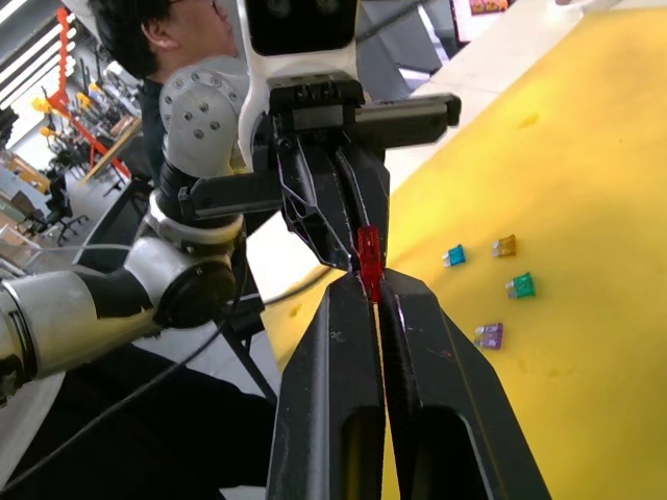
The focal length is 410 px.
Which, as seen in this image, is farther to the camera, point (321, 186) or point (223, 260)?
point (223, 260)

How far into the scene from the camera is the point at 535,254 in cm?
31.2

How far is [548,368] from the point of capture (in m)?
0.249

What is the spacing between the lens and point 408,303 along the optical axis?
0.244 feet

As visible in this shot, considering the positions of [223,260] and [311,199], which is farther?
[223,260]

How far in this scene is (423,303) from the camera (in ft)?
0.248

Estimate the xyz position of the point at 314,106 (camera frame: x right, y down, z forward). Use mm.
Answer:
(-8, -55, 158)

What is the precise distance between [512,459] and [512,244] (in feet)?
0.978

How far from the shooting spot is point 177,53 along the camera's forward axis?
690 mm

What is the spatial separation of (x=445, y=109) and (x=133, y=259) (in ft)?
0.809

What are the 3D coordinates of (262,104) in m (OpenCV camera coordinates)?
(-0.032, -0.063, 0.177)

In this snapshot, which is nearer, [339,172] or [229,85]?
[339,172]

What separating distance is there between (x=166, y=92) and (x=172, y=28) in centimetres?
54.2

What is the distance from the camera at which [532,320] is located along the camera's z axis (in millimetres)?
277

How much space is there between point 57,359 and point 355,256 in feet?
0.819

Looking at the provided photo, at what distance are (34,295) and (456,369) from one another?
0.285 meters

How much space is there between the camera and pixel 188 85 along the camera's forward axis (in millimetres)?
235

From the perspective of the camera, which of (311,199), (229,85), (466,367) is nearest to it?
(466,367)

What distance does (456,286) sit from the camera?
0.332 metres

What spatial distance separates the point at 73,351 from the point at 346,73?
0.245m

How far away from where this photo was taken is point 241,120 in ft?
0.614

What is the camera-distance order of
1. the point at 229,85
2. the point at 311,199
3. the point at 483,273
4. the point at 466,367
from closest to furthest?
the point at 466,367 → the point at 311,199 → the point at 229,85 → the point at 483,273

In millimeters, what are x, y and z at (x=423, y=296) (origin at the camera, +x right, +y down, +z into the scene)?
(17, 9, 78)
